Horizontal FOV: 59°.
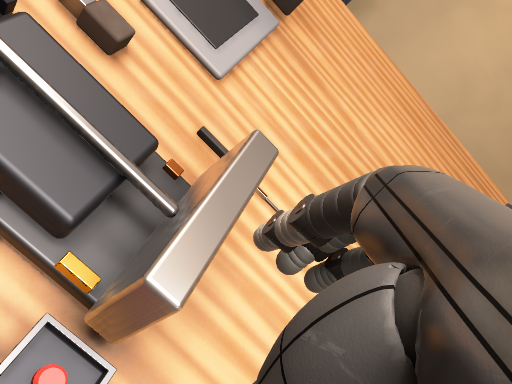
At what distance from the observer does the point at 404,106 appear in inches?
48.20

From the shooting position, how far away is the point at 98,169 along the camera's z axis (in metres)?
0.442

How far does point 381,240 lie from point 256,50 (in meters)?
0.812

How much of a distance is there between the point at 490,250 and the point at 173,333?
1.496ft

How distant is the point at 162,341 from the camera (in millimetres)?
469

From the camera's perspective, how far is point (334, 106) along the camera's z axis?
3.145 feet

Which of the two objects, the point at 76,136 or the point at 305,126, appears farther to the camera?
the point at 305,126

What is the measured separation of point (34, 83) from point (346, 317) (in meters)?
0.421

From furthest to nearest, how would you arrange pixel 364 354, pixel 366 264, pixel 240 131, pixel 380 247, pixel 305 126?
pixel 305 126, pixel 240 131, pixel 366 264, pixel 380 247, pixel 364 354

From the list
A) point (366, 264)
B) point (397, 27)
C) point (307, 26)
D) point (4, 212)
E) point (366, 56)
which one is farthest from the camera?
point (397, 27)

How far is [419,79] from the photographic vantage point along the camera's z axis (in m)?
2.392

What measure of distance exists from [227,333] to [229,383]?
5.4 centimetres

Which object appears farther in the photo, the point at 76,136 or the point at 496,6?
the point at 496,6

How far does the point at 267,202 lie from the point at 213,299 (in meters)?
0.191

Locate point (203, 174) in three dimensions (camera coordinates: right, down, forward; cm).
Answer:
(-6.4, -2.1, 55.2)

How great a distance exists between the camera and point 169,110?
630 millimetres

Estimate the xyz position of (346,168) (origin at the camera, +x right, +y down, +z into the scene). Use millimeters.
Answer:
(175, -45, 874)

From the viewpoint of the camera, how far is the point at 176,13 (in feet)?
2.355

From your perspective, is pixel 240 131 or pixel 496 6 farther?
pixel 496 6

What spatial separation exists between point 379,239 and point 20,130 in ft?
1.308

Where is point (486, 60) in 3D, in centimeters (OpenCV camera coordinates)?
(113.4, -64.7, 222.3)

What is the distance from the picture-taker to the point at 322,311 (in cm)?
8.0

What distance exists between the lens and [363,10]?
7.527ft
